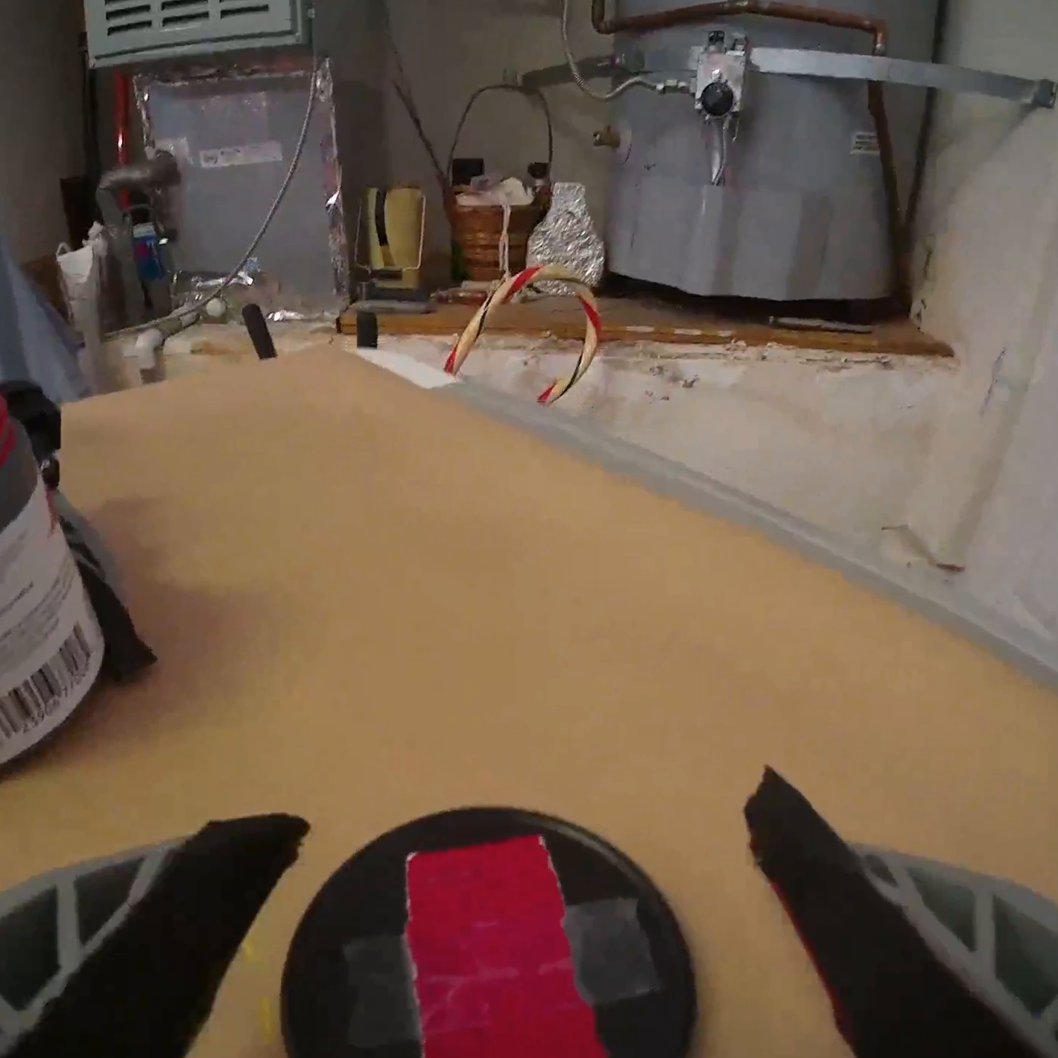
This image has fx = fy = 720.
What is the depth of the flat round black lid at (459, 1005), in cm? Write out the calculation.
Real span ≈ 7.1 cm
Edge pixels: (285, 967), (687, 1056)
Span in the image = sqrt((687 - 285)^2 + (1056 - 967)^2) = 412 px
Depth = focal length * real span / span in the image = 720 * 7.1 / 412 = 12.4 cm
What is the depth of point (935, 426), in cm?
133.2
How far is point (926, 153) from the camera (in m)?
1.301
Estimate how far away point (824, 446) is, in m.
1.345
